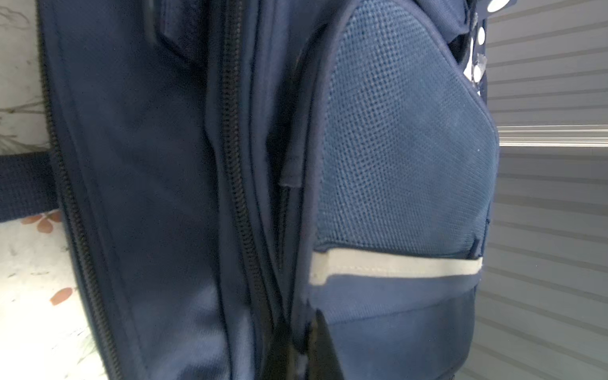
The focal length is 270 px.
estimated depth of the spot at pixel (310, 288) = 9.4 centimetres
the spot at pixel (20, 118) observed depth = 10.4 centimetres
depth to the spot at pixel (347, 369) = 11.2 centimetres
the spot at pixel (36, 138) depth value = 10.8 centimetres
